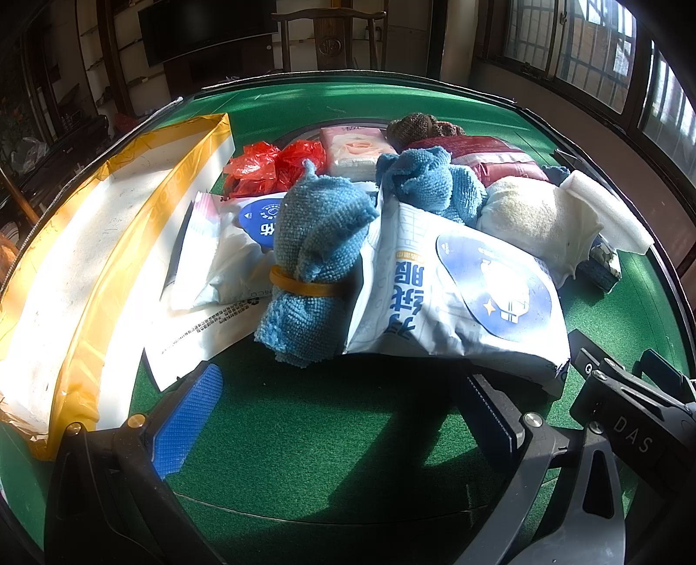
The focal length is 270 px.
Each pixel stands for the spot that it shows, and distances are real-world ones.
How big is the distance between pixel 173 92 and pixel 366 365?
9.177 ft

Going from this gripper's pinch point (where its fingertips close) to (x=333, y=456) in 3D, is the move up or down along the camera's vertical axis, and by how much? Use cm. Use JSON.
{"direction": "down", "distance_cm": 3.1}

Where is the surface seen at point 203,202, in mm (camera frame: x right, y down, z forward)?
(-81, -52, 148)

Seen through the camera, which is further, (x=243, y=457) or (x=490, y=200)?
(x=490, y=200)

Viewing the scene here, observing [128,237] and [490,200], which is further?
[490,200]

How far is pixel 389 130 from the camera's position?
19.0 cm

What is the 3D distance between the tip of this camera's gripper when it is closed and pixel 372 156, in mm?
131

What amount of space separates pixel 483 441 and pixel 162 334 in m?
0.146

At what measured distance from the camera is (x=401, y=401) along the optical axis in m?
0.102

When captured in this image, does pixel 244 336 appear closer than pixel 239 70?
Yes

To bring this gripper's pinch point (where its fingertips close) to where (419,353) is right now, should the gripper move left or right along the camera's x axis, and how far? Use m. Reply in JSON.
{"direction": "right", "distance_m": 0.028}

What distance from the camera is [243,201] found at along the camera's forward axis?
0.478 ft

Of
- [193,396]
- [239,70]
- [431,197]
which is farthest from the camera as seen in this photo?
[239,70]

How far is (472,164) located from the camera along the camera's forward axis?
14.3 cm

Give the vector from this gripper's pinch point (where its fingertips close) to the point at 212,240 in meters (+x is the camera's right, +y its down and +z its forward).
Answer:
(-0.065, -0.059, 0.003)

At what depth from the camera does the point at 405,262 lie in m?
0.087

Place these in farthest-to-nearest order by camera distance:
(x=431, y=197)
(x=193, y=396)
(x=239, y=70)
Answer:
(x=239, y=70) → (x=431, y=197) → (x=193, y=396)

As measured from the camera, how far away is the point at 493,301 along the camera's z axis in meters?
0.087

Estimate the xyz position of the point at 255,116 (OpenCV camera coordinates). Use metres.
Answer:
(-0.108, -0.234, 0.305)

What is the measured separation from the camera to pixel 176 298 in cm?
12.0

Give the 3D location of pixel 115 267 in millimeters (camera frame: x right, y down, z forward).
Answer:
(-95, -8, 88)

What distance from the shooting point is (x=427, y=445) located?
90mm

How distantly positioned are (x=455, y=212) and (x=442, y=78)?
1985mm

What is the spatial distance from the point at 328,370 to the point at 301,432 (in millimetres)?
29

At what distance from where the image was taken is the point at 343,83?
0.430 meters

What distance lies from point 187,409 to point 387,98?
18.35 inches
